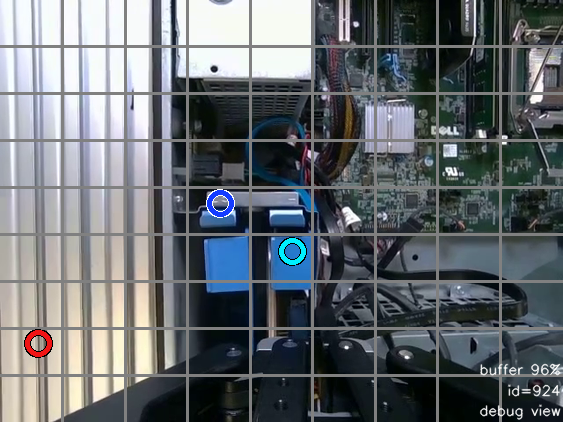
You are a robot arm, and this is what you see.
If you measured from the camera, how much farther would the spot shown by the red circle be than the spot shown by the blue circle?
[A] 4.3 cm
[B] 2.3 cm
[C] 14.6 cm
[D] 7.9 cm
[C]
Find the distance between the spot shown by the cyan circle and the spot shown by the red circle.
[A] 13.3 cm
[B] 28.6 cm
[B]
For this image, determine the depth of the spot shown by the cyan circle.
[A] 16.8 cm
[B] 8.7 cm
[A]
